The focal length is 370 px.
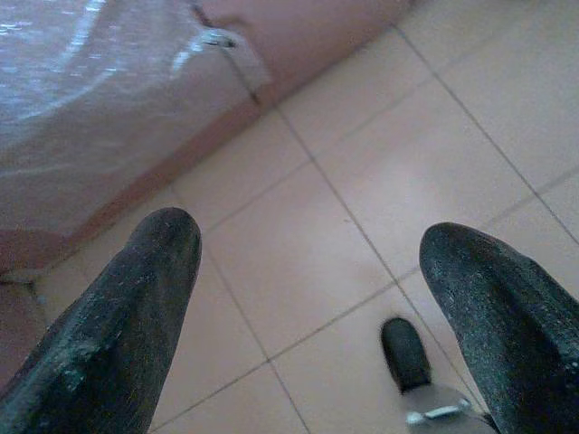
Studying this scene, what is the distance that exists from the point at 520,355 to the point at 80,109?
54.5cm

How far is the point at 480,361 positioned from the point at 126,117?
57.2 cm

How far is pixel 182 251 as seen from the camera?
0.087m

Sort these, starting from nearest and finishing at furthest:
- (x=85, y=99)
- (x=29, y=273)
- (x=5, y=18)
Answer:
1. (x=5, y=18)
2. (x=85, y=99)
3. (x=29, y=273)

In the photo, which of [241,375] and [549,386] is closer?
[549,386]

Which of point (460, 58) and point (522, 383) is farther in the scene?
point (460, 58)

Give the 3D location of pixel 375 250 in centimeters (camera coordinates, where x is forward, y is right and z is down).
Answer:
(70.4, 16.7, 6.5)

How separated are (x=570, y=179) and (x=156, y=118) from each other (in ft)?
2.364

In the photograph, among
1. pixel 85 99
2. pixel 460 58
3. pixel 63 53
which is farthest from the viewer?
pixel 460 58

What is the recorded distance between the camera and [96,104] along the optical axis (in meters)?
0.483

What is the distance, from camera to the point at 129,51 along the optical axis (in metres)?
0.441

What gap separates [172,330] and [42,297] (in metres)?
1.028

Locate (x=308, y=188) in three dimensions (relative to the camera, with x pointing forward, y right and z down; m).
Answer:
(0.758, 0.038, -0.059)

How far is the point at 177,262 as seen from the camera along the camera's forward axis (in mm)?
83

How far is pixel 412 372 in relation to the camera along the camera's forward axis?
0.636 metres

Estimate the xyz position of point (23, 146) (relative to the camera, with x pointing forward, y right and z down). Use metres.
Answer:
(0.478, -0.354, -0.094)

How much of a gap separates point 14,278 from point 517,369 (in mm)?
1049

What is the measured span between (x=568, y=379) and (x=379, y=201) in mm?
676

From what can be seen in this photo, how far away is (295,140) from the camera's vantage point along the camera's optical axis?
77.8cm

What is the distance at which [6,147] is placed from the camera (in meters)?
0.467

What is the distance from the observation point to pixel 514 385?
66mm

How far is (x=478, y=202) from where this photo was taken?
0.668 metres

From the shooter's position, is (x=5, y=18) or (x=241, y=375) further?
(x=241, y=375)
